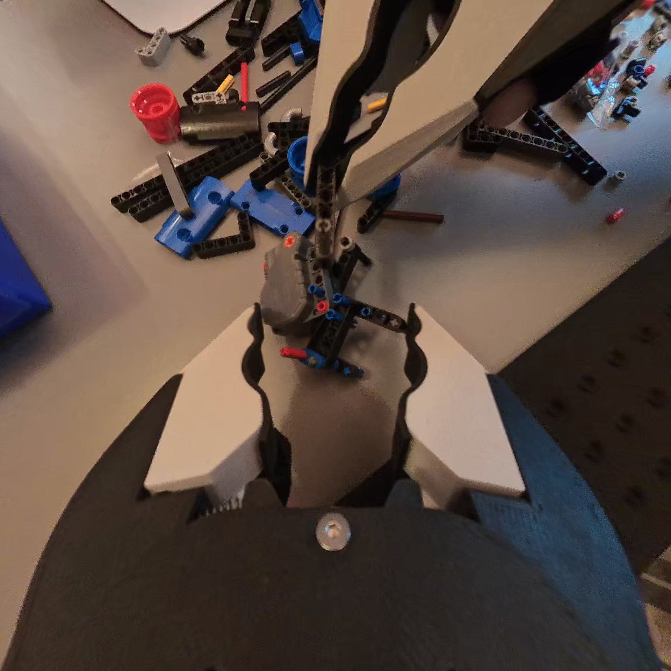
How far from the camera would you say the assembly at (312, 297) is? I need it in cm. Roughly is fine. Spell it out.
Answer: fourteen centimetres
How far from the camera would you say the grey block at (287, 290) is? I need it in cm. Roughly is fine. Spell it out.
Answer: fifteen centimetres
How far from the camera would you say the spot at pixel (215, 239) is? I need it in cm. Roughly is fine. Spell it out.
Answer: nineteen centimetres
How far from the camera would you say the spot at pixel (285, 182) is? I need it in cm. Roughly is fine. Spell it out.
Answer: nineteen centimetres
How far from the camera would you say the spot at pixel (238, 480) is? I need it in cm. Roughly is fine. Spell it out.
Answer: seven centimetres
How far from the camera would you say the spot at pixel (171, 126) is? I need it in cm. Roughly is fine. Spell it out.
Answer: twenty centimetres
